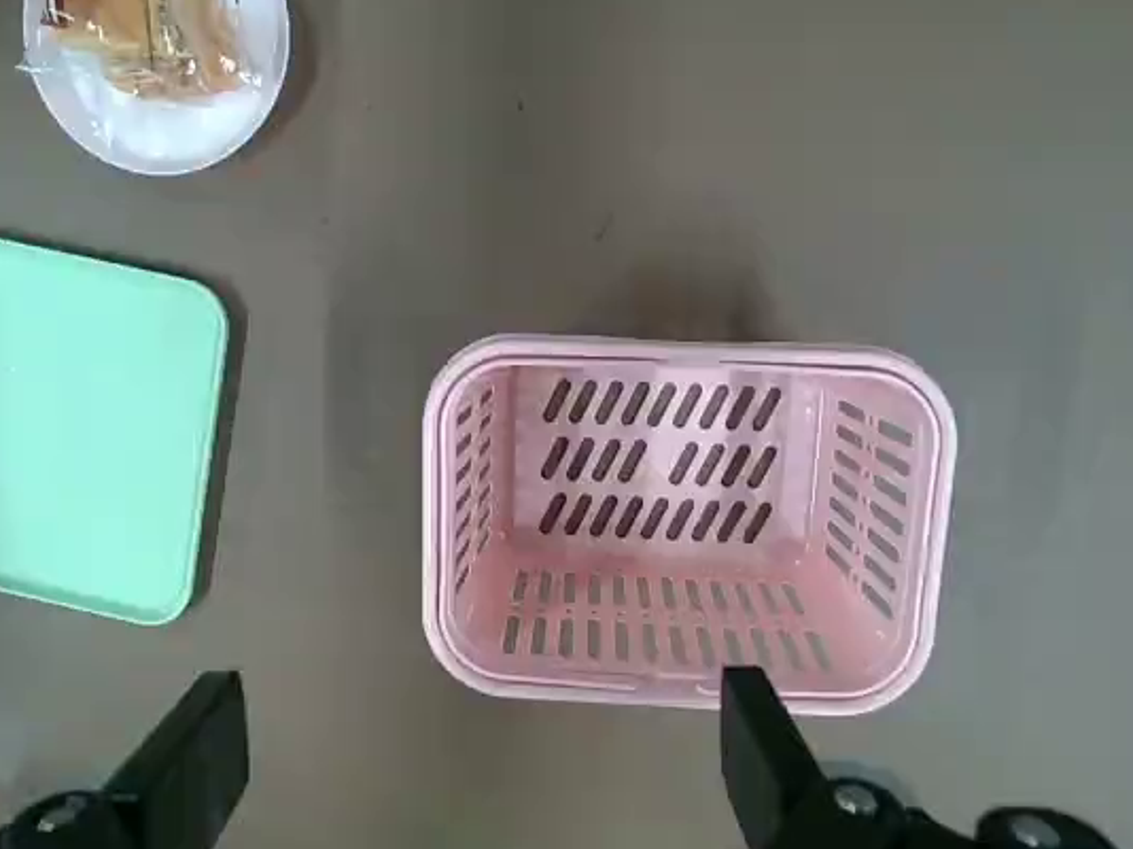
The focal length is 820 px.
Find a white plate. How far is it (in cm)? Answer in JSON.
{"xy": [143, 136], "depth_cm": 56.8}
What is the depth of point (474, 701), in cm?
62.0
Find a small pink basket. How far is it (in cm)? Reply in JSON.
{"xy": [656, 514], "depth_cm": 58.9}
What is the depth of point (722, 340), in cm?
56.5
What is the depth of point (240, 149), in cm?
56.9
